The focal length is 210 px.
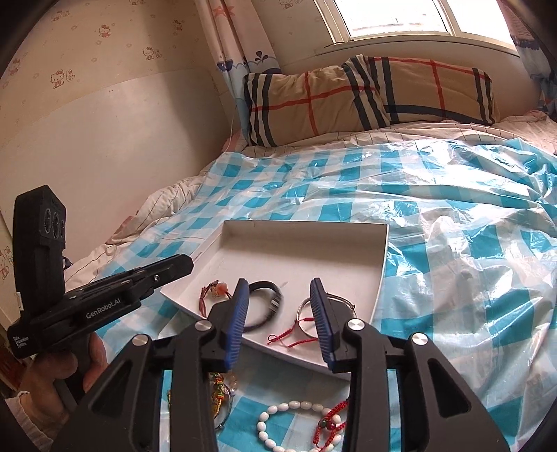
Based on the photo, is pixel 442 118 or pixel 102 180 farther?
pixel 102 180

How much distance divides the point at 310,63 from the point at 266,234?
0.95 meters

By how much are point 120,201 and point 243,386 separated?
844mm

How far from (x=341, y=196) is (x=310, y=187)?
99 millimetres

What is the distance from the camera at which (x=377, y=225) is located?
24.7cm

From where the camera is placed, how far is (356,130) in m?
0.73

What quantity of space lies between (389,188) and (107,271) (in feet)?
2.20

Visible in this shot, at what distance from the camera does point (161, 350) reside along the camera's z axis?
6.4 cm

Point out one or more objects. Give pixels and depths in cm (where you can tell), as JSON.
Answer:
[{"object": "black band", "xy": [269, 302]}, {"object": "orange stone", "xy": [218, 290], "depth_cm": 28.3}, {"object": "shallow white box", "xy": [383, 257]}, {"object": "white bead bracelet", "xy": [288, 417]}, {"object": "wall", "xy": [104, 138]}]

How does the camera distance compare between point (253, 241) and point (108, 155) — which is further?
point (108, 155)

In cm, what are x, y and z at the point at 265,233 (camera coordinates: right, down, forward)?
(-2.3, 0.0, 34.9)

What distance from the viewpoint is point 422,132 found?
53.1 centimetres

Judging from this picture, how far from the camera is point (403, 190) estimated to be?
0.35 meters

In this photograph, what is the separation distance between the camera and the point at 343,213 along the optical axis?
346 millimetres

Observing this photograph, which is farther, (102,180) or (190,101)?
(190,101)

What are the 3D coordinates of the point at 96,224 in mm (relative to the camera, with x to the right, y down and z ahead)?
(-696, -35, 590)

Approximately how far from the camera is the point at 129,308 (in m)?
0.10

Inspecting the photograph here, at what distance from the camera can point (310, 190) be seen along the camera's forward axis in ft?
1.55
